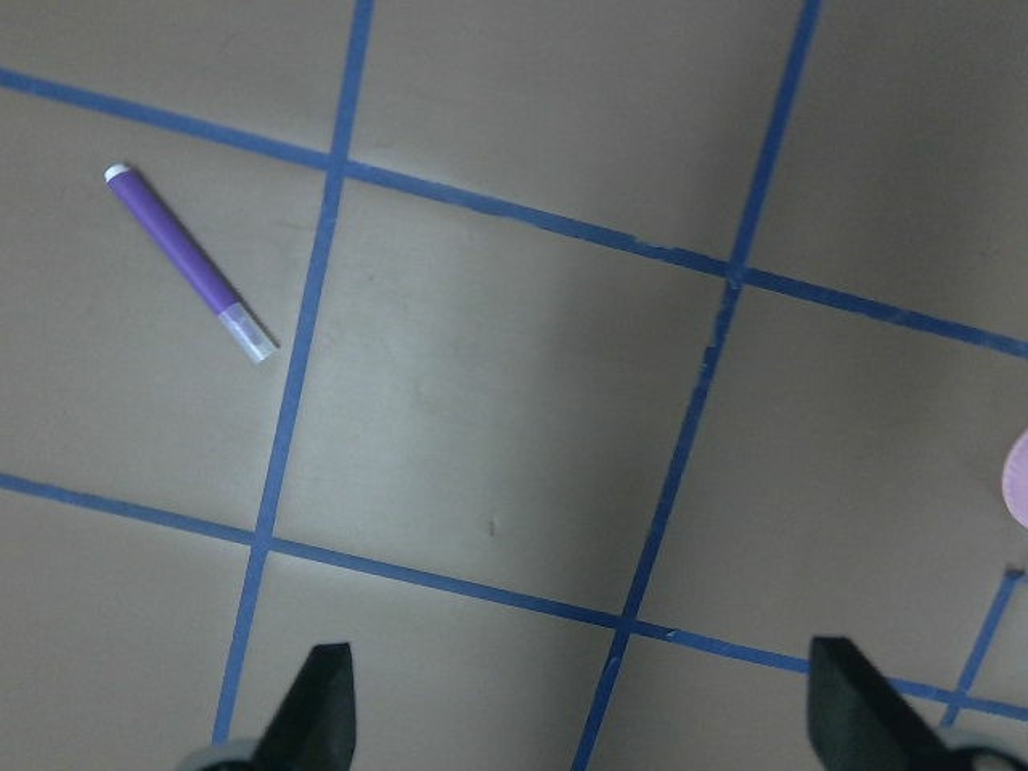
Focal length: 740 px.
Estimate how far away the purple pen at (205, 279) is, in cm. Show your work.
Physical span ≈ 13.5 cm
Edge pixels: (112, 165), (268, 355)
Span in pixels = √((268 − 112)² + (355 − 165)²) = 246 px
Distance = focal length × physical span / span in pixels = 740 × 13.5 / 246 = 40.6 cm
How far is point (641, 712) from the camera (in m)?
0.509
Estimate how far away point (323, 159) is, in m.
0.424
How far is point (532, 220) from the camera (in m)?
0.435
